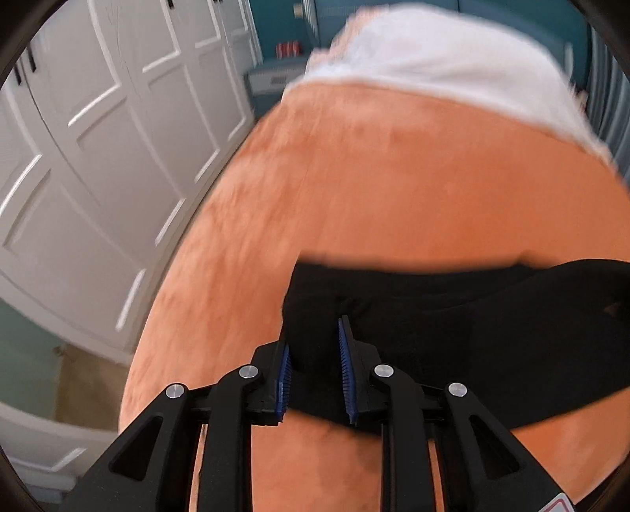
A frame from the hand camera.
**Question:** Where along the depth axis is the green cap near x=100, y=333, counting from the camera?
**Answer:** There isn't a green cap in this view.

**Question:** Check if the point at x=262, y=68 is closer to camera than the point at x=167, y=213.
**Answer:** no

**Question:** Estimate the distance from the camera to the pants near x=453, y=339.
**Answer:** 18.2 centimetres

